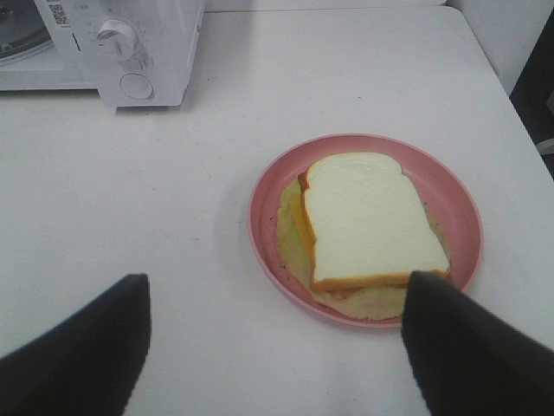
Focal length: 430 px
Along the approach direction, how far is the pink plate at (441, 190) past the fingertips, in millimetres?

It's 296 millimetres.

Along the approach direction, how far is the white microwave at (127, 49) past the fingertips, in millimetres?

It's 366 millimetres.

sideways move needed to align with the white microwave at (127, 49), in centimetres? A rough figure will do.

14 centimetres left, roughly.

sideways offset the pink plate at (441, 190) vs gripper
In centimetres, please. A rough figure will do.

Close to 17 centimetres right.

